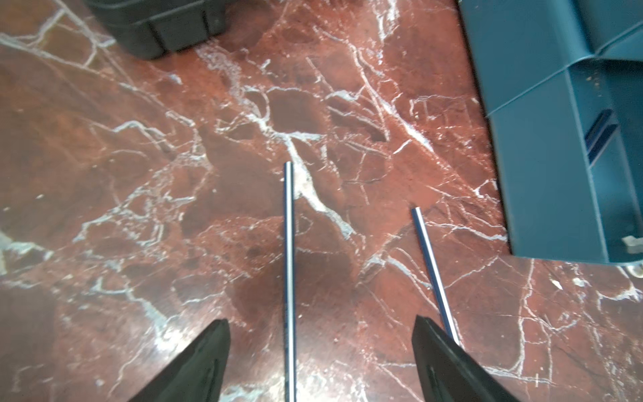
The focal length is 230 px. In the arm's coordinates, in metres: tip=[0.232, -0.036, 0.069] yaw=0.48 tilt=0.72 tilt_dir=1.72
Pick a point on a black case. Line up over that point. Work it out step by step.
Black case: pixel (150, 27)
Where the gripper would land: (296, 298)
Offset right in the image: about -0.096 m
Offset up in the image: about 0.154 m
Image right, in the arm's axes = (cos(yaw), sin(yaw)) = (cos(0.48), sin(0.48)) = (0.887, 0.462)
Image up, in the arm's axes = (-sin(yaw), cos(yaw)) = (-0.462, 0.887)
Move = offset right * image right + offset up * image up = -0.096 * (0.887, 0.462) + 0.154 * (-0.462, 0.887) = (-0.156, 0.092) m
New position = tip + move = (0.232, -0.036) + (-0.156, 0.092) = (0.076, 0.056) m
Distance to move = sqrt((-0.156)^2 + 0.092^2) = 0.181 m
Already lined up (within 0.02 m)? 0.181 >= 0.02, so no
